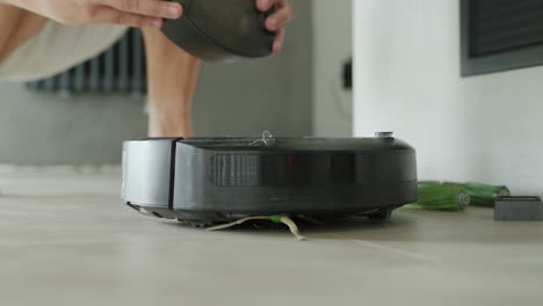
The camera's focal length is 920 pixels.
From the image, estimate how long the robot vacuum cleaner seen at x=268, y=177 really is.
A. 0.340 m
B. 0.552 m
A.
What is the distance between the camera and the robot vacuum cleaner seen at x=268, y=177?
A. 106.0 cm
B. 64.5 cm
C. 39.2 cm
A.
